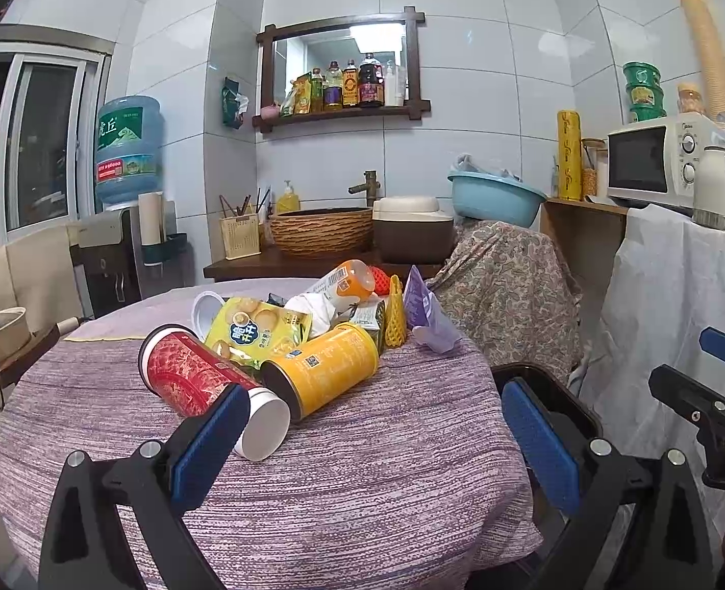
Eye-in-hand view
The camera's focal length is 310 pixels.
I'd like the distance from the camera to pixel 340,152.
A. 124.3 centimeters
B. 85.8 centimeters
A. 124.3 centimeters
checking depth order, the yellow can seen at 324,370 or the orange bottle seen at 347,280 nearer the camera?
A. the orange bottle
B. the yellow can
B. the yellow can
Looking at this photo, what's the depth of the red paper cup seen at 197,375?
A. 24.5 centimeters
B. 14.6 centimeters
A. 24.5 centimeters
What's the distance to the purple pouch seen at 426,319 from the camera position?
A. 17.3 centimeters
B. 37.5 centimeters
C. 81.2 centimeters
B. 37.5 centimeters
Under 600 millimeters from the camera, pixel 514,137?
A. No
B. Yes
A. No
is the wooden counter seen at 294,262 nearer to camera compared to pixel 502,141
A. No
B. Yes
B. Yes
